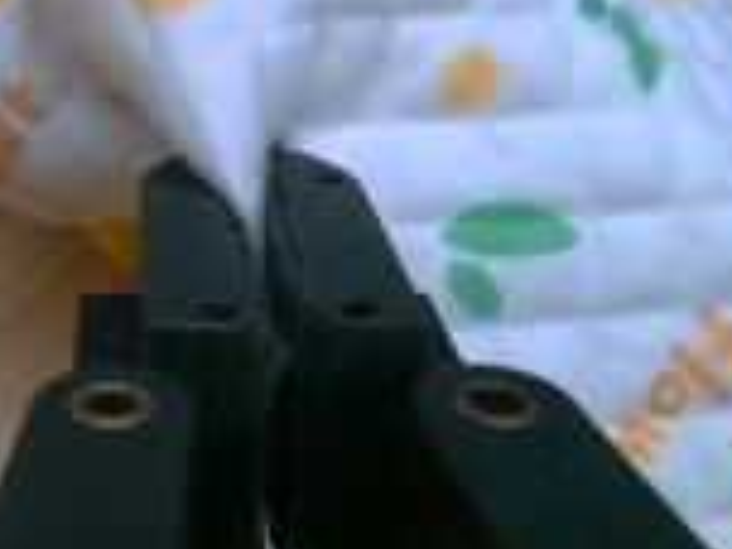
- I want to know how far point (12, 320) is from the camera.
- 0.165 m.
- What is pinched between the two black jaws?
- A fold of white printed cloth
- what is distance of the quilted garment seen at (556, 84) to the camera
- 0.109 m.
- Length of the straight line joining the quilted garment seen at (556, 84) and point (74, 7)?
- 0.048 m.
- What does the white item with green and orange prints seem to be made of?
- It seems to be made of soft, padded fabric.
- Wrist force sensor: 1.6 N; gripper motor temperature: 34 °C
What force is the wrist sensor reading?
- 1.6 N
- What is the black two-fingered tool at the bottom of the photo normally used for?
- Gripping and holding objects
